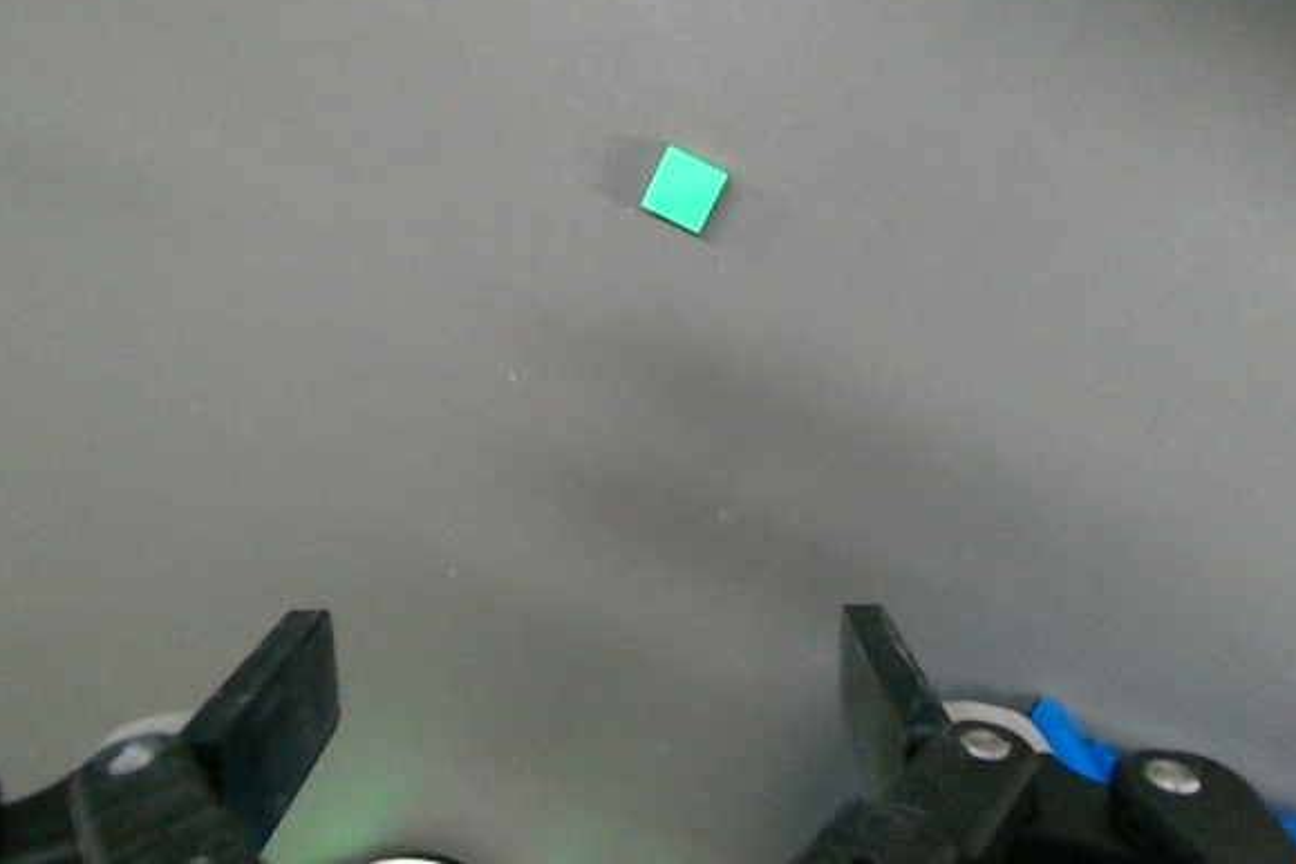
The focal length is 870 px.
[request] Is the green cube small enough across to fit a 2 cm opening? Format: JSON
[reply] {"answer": false}
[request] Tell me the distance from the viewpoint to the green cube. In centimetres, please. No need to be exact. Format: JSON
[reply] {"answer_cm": 48}
